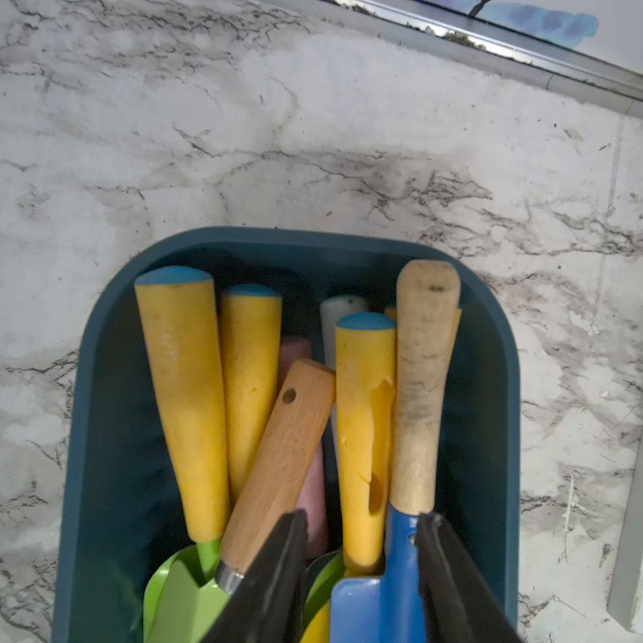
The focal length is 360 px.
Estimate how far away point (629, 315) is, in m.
0.225
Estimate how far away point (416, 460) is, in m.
0.138
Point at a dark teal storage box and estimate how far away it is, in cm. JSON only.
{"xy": [121, 501], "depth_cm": 14.6}
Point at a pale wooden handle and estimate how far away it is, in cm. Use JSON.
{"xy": [297, 423], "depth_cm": 14.5}
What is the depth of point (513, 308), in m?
0.216
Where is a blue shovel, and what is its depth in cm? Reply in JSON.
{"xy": [375, 606], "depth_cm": 14.7}
